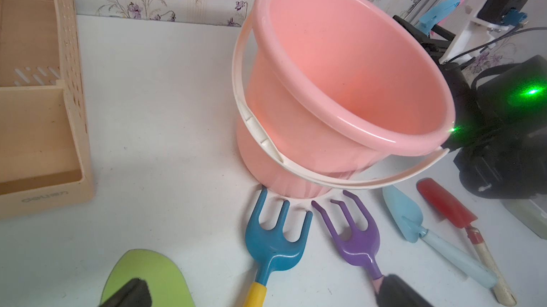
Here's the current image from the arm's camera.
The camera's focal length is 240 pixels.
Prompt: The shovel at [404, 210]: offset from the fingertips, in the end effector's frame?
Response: Right: 224 millimetres, down: 166 millimetres, forward: 243 millimetres

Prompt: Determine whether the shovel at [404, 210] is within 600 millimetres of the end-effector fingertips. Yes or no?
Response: Yes

